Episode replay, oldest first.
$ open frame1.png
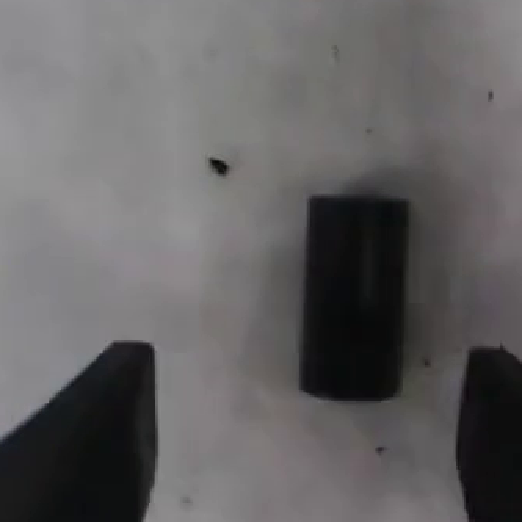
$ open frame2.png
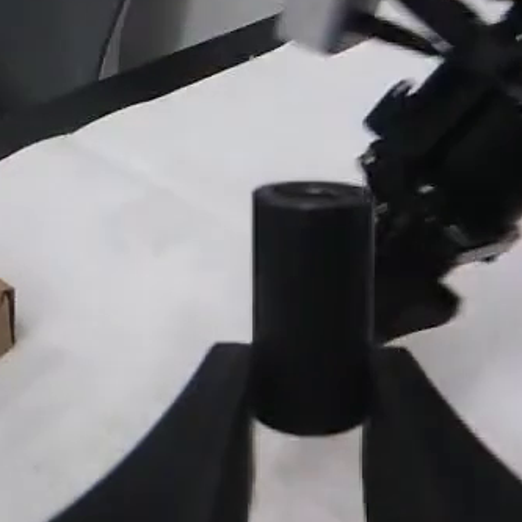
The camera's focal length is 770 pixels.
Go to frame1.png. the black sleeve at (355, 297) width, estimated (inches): 0.7
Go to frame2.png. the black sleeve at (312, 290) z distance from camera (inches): 4.5
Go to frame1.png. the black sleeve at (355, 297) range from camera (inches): 5.2
